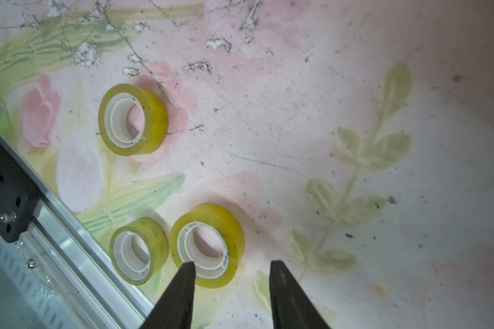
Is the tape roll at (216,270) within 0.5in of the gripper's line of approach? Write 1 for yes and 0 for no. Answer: 0
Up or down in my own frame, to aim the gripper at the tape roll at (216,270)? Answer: down
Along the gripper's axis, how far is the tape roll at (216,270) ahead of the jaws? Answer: 0.8in
